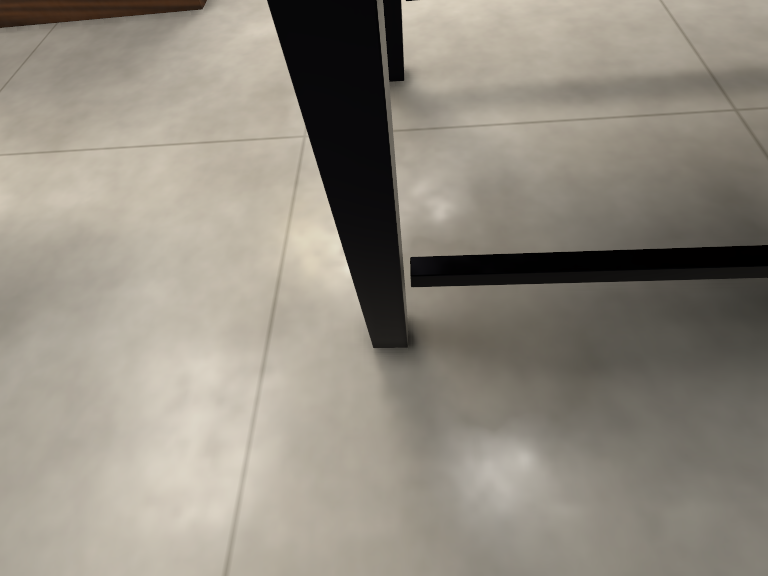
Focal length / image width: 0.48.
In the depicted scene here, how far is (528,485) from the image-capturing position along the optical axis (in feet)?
1.77

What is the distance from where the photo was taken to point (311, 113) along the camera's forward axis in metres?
0.27

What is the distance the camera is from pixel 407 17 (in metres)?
1.20

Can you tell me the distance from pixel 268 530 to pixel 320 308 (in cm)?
35.0

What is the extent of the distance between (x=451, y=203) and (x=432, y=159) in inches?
5.46

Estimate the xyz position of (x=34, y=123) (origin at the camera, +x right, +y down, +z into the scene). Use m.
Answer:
(-0.987, -0.465, 1.085)

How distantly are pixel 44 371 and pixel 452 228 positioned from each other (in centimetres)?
80.3

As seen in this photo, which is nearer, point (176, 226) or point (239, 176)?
point (176, 226)

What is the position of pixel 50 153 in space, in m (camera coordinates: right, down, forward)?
(-0.877, -0.354, 1.010)

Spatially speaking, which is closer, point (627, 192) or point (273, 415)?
point (273, 415)

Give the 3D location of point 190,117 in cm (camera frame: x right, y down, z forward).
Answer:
(-52.2, -46.0, 103.6)

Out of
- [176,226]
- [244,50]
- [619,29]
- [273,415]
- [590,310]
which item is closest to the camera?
[273,415]

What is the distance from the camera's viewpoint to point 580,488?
0.53 meters

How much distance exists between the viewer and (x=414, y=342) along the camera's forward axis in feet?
2.17

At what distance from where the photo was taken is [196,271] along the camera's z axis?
2.547 feet

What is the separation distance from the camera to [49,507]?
1.901 feet

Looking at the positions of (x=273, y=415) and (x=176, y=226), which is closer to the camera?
(x=273, y=415)

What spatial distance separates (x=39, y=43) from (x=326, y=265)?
1.45 m

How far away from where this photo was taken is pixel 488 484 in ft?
1.79

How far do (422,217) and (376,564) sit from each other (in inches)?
23.38

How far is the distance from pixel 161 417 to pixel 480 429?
51.5 cm

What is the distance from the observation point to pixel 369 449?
1.906 feet

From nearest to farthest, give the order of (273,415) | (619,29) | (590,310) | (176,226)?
(273,415), (590,310), (176,226), (619,29)
